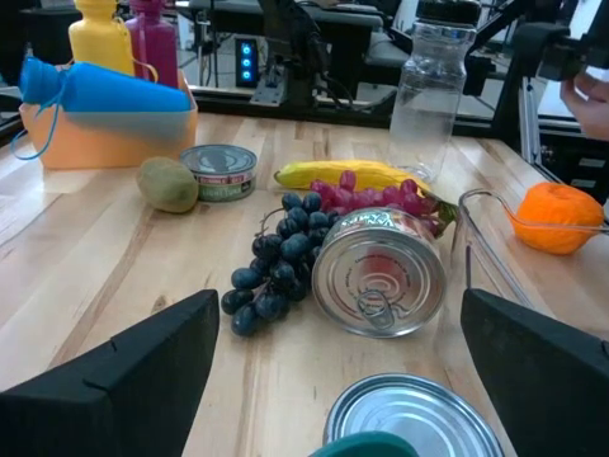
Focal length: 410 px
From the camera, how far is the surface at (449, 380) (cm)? 25.8 cm
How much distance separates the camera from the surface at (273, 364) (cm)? 25.5 cm
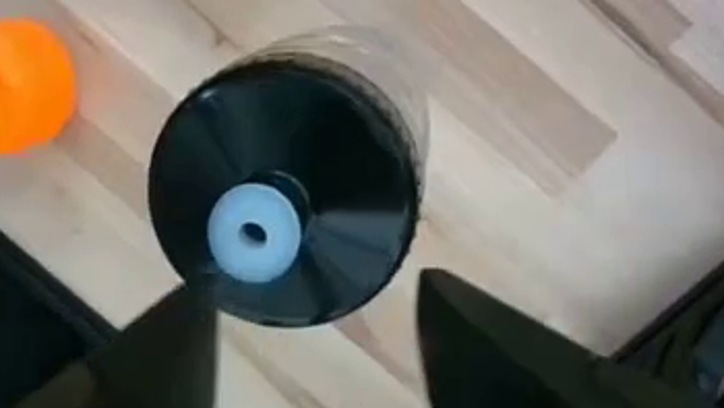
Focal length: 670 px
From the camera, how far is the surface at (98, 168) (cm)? 38.0 cm
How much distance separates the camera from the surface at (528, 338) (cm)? 8.4 cm
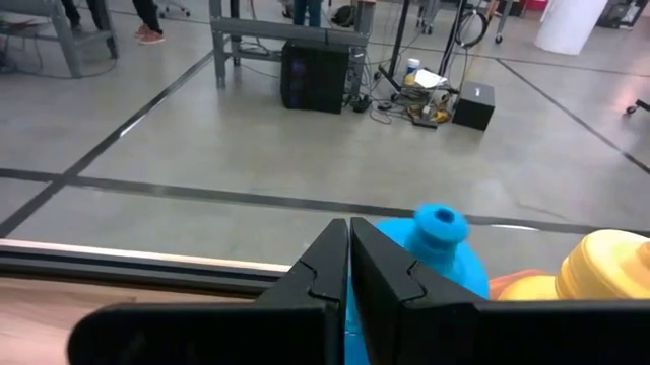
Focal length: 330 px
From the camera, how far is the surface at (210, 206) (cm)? 164.9 cm
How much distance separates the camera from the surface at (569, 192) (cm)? 210.4 cm
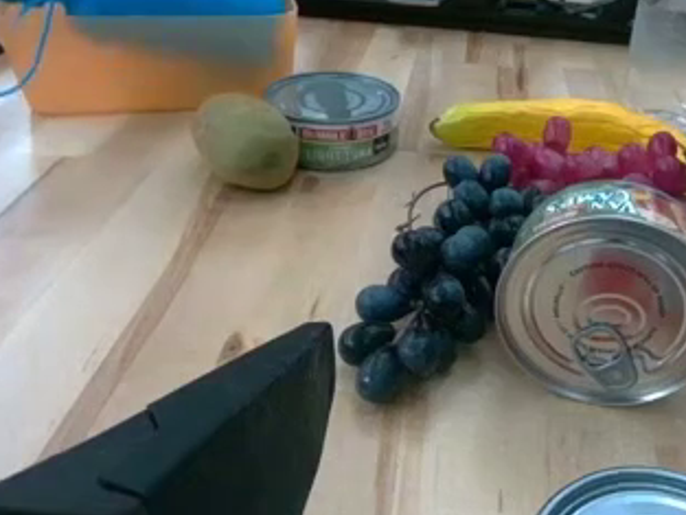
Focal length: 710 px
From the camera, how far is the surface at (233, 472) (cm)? 7.8 cm
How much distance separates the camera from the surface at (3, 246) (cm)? 37.9 cm
